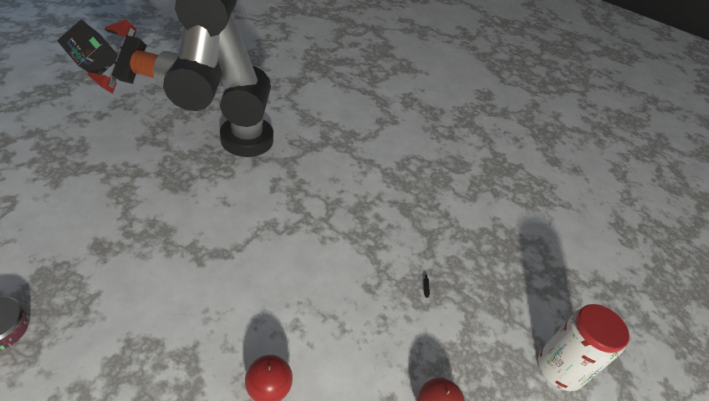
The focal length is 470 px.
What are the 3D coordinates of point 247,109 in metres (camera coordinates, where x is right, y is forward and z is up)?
(-0.233, 1.034, 0.199)

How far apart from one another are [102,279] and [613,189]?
1.213m

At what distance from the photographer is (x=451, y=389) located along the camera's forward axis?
28.44 inches

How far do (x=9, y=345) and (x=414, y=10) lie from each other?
1.680m

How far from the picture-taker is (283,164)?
44.21 inches

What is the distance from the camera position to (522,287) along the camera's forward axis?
96.8 centimetres

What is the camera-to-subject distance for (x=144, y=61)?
0.956 m

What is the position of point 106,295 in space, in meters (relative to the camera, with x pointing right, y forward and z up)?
(-0.431, 0.820, -0.165)

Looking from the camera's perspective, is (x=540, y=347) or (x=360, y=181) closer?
(x=540, y=347)

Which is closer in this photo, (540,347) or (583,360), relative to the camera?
(583,360)

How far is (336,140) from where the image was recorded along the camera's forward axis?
47.82 inches

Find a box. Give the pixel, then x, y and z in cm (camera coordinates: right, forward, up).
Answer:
(88,48), at (-54.4, 96.4, 31.0)

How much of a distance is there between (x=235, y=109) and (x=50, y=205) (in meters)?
0.413

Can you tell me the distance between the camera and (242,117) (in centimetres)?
104.8

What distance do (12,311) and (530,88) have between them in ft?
4.872

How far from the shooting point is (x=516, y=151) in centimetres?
129.8

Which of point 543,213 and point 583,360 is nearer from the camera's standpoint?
point 583,360

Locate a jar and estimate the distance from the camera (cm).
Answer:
(584,347), 73.5 cm

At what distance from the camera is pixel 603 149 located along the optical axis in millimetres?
1370
